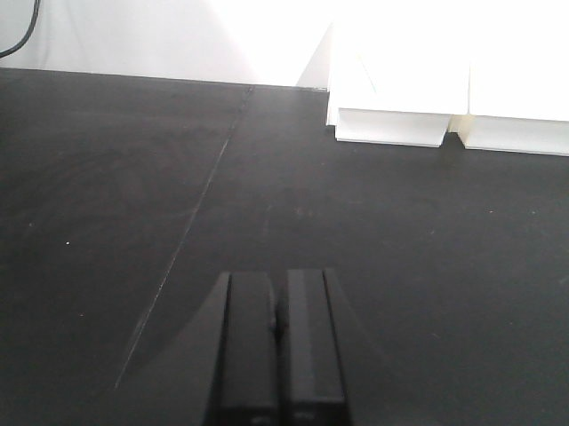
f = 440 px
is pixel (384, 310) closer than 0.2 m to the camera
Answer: no
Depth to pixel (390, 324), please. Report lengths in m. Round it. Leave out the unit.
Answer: 0.31
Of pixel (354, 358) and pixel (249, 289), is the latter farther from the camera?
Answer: yes
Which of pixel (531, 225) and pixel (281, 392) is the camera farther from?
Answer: pixel (531, 225)
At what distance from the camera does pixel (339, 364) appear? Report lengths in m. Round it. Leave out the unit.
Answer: 0.08
